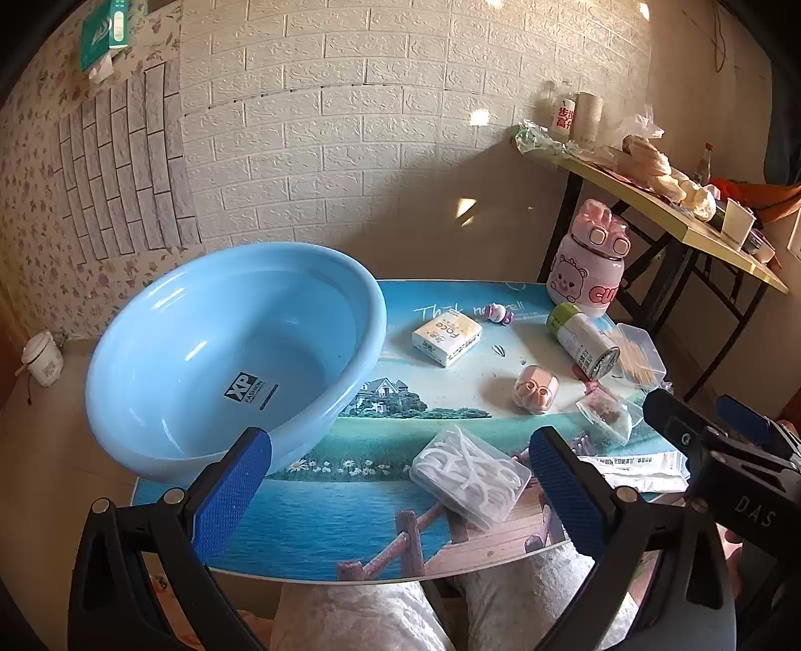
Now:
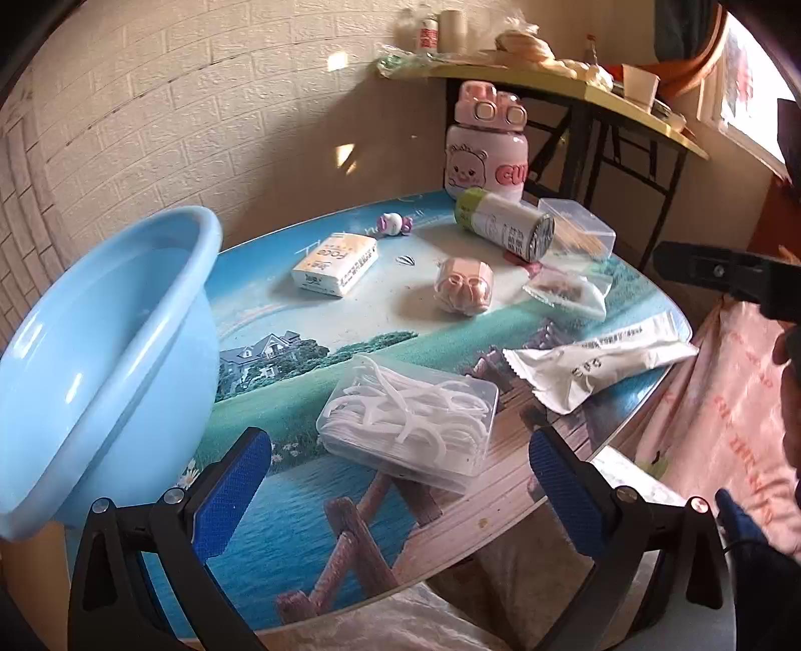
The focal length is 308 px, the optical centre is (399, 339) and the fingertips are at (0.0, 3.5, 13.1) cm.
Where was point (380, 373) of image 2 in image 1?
[462, 440]
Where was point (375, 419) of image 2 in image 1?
[451, 469]
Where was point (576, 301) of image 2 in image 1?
[610, 424]
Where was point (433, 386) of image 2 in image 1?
[493, 459]
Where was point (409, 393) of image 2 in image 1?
[477, 459]
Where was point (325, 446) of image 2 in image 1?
[410, 475]
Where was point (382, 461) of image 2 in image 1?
[445, 496]
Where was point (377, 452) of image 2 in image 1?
[445, 490]
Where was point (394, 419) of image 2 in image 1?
[462, 473]
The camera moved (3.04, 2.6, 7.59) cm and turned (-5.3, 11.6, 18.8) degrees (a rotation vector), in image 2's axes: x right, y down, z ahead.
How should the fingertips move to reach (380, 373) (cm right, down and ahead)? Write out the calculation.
Same point in image 1: (462, 440)
Lens distortion: too large to triangulate
Estimated depth ≈ 15.2 cm
Right of the camera = (x − centre x) × depth ÷ focal length = (380 − 399) × 15.2 ÷ 308 = -0.9 cm
Down from the camera = (y − centre y) × depth ÷ focal length = (373 − 339) × 15.2 ÷ 308 = 1.7 cm
Offset = (right, down, depth) − fingertips = (-0.9, 1.7, 15.2) − (0.0, 3.5, 13.1) = (-0.9, -1.8, 2.1) cm
Is that point where the fingertips would close? no
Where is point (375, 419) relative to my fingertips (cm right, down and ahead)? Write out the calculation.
Same point in image 1: (451, 469)
Lens distortion: too large to triangulate
Estimated depth ≈ 13.6 cm
Right of the camera = (x − centre x) × depth ÷ focal length = (375 − 399) × 13.6 ÷ 308 = -1.1 cm
Down from the camera = (y − centre y) × depth ÷ focal length = (419 − 339) × 13.6 ÷ 308 = 3.5 cm
Offset = (right, down, depth) − fingertips = (-1.1, 3.5, 13.6) − (0.0, 3.5, 13.1) = (-1.1, 0.0, 0.5) cm
Is that point where the fingertips would close? yes
